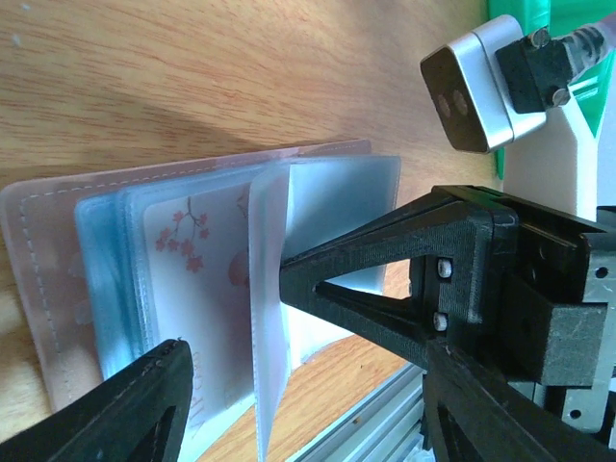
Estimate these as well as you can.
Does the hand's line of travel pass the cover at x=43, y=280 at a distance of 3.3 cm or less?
no
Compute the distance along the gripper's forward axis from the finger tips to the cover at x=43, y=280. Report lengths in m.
0.006 m
